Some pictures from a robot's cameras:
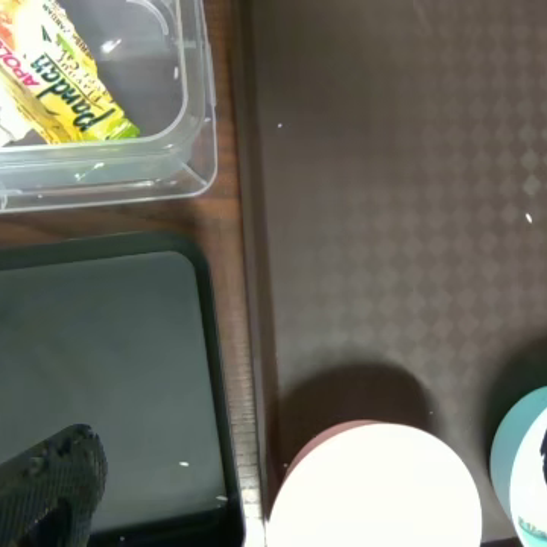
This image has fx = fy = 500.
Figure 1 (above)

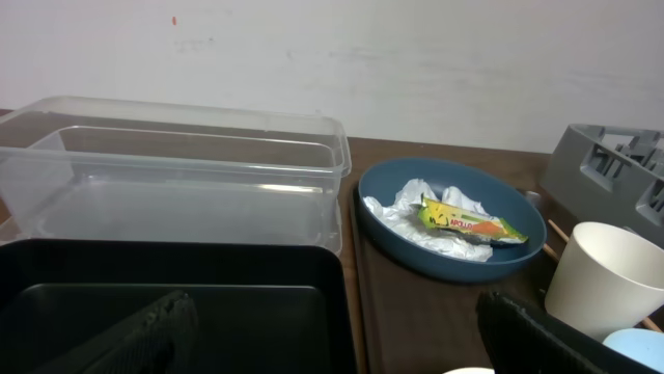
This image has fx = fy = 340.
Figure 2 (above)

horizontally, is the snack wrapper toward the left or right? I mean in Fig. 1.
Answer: Left
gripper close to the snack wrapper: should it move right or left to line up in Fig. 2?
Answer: Right
